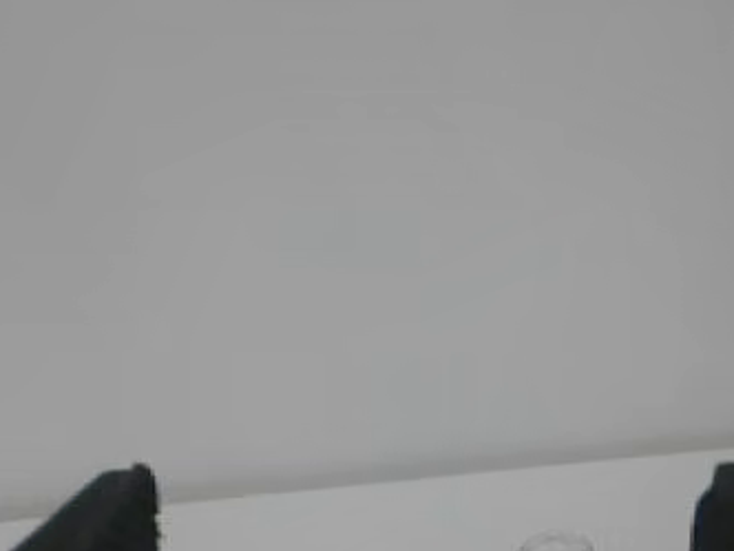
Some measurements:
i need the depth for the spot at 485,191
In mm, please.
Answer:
Roughly 646mm from the viewpoint.
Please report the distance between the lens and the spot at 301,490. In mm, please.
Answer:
777mm from the camera.
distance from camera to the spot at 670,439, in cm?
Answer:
71.6cm.
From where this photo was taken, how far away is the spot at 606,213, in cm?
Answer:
That's 64.4cm.
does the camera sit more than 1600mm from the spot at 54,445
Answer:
No.
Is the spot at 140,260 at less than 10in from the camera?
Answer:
No.
